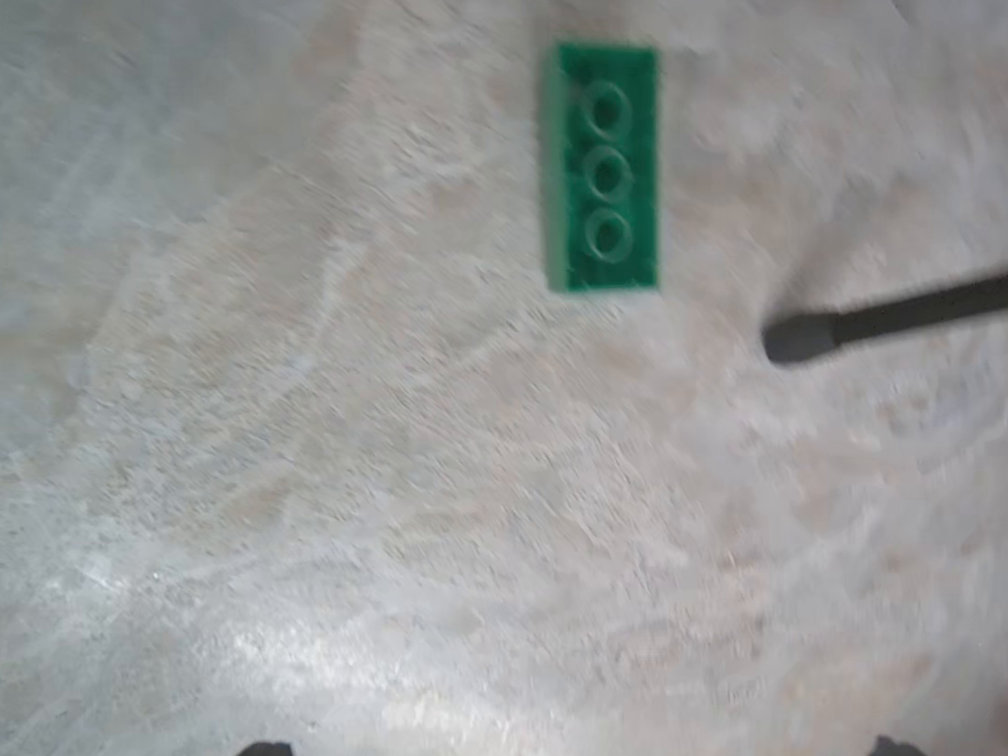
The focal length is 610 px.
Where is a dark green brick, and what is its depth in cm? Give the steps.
Location: (599, 79)
Edge pixels: (543, 167), (657, 167)
Span in pixels = 657 − 543 = 114 px
True span ≈ 3.4 cm
Distance = focal length × true span / span in pixels = 610 × 3.4 / 114 = 18.2 cm
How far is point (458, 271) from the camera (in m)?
0.18
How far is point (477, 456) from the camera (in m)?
0.20
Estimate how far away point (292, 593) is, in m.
0.19
